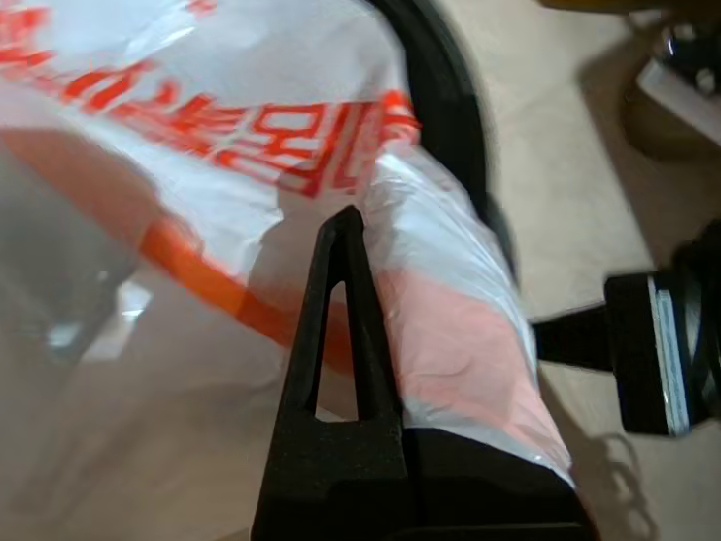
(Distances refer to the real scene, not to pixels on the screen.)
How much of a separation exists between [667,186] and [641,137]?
0.292 feet

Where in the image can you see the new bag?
(233,119)

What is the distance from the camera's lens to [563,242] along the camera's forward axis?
73.5cm

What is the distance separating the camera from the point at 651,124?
2.354 ft

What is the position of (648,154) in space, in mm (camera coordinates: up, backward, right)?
(136, -773, 332)

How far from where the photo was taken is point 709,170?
2.714ft

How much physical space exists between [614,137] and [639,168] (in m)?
0.053

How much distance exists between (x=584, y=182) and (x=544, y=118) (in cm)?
9.0

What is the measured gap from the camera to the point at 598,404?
2.540 ft

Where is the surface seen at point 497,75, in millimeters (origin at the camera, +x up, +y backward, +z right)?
(203, -681, 141)

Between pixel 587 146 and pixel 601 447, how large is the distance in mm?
350

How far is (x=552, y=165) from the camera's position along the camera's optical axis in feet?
2.366

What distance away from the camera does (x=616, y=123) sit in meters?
0.757

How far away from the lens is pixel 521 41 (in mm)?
690

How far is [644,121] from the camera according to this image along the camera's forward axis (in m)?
0.728
